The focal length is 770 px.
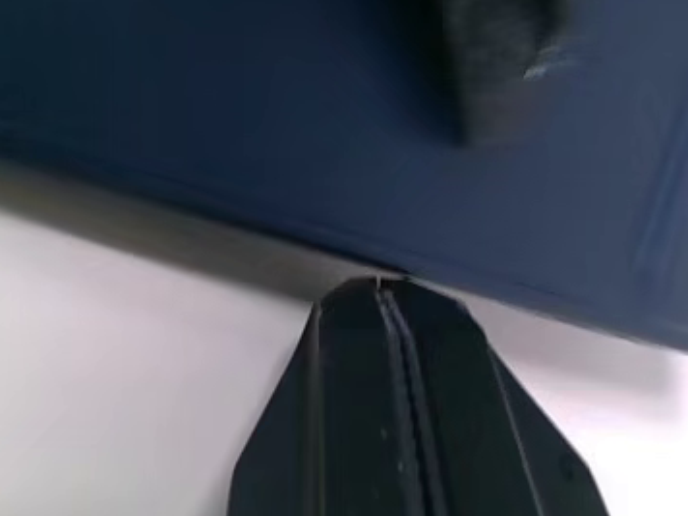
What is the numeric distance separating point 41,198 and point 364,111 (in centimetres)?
3.8

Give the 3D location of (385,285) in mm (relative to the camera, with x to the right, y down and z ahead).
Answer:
(4, 3, 82)

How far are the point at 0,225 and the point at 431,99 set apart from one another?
2.03 inches

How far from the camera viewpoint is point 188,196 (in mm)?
81

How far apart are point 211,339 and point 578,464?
4.4 cm

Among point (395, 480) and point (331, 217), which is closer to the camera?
point (395, 480)

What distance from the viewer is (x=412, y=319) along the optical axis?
77 millimetres

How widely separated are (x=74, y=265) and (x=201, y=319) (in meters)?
0.016

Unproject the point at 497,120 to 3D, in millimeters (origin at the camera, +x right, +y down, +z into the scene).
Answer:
(19, -17, 97)

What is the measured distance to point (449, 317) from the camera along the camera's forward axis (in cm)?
7.9

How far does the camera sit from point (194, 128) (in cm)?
8.0

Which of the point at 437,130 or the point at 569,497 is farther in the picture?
the point at 437,130

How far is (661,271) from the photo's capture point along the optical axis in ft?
0.440

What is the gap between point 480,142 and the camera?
9.6 cm

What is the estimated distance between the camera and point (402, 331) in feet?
0.248

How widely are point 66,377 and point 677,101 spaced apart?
0.115 meters

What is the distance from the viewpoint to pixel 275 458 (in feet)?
0.208

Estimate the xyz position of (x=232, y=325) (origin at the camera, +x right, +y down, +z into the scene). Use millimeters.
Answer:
(-13, 8, 92)

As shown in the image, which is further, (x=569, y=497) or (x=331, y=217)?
(x=331, y=217)

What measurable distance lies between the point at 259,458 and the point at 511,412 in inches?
0.88

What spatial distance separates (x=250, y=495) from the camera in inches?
2.41
